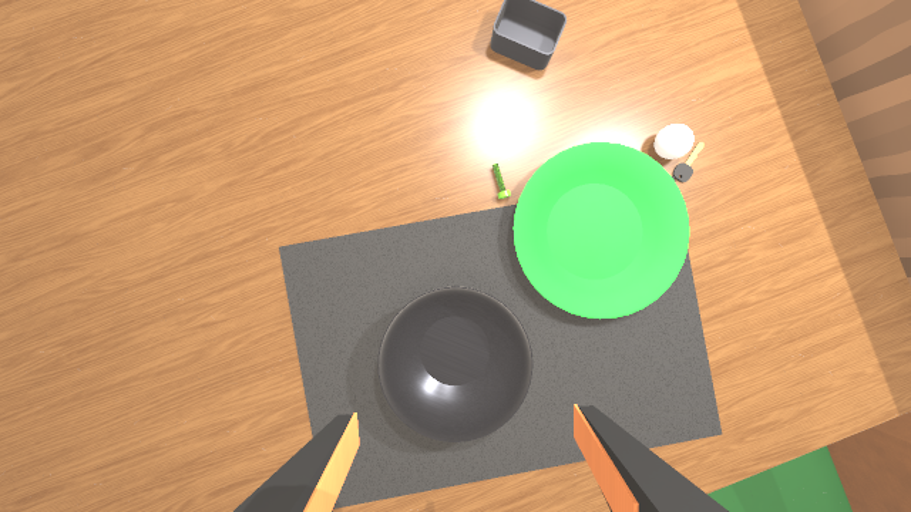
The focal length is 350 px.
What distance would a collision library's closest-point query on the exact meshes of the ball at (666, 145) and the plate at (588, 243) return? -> ~0.015 m
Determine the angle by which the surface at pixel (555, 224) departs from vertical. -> ~90°
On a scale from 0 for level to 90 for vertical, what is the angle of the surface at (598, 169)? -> ~25°
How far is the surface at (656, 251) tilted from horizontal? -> ~26°
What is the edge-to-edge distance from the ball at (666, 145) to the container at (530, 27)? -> ~0.156 m
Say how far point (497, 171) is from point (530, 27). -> ~0.184 m
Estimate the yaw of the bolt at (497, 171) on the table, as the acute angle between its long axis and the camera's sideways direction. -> ~73°
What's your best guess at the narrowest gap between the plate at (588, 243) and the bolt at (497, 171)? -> ~0.016 m
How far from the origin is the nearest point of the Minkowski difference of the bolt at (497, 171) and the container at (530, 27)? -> ~0.128 m
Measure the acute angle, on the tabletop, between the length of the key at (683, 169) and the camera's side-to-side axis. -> ~56°
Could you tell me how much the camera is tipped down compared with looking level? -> ~89°
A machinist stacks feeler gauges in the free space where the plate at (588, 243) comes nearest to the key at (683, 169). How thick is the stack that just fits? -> ~0.030 m
